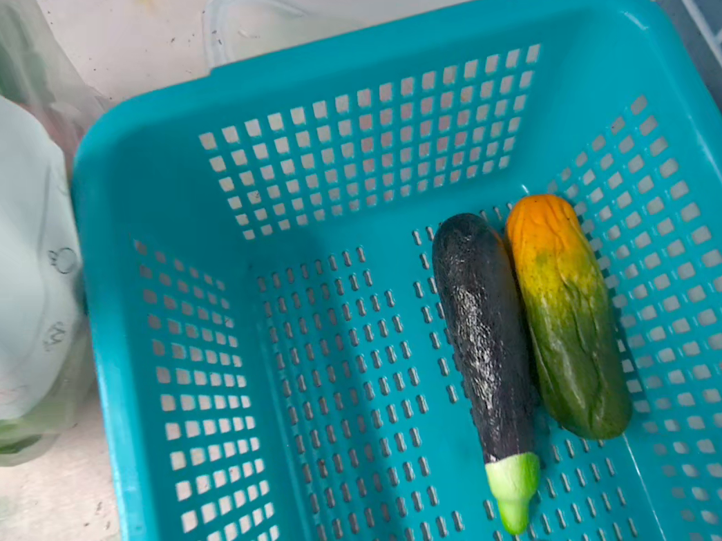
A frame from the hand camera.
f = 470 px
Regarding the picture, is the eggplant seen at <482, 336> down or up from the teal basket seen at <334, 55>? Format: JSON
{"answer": "down"}
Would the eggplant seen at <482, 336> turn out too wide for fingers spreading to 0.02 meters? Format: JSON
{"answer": true}
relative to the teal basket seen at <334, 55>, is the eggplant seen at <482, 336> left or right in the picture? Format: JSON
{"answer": "right"}
